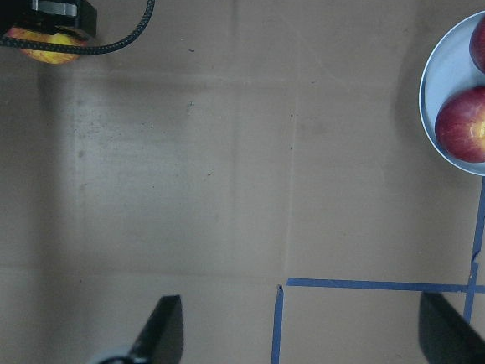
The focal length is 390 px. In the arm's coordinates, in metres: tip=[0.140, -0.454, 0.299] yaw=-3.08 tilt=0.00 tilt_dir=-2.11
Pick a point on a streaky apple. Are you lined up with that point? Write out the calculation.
Streaky apple: pixel (479, 122)
Spot straight below the gripper: (280, 188)
Error right in the picture ≈ 0.196 m
Error up in the picture ≈ 0.075 m
Picture right, in the arm's axes = (cos(yaw), sin(yaw)) = (cos(-3.08), sin(-3.08)) = (-0.998, -0.062)
Picture up, in the arm's axes = (-sin(yaw), cos(yaw)) = (0.062, -0.998)
Move = error right · picture right + error up · picture up = 0.196 · (-0.998, -0.062) + 0.075 · (0.062, -0.998) = (-0.191, -0.087) m
Goal = tip + move = (0.140, -0.454) + (-0.191, -0.087) = (-0.051, -0.541) m
Length of the move = √((-0.191)² + (-0.087)²) = 0.210 m
Lined up (within 0.02 m)? 0.210 ≥ 0.02, so no
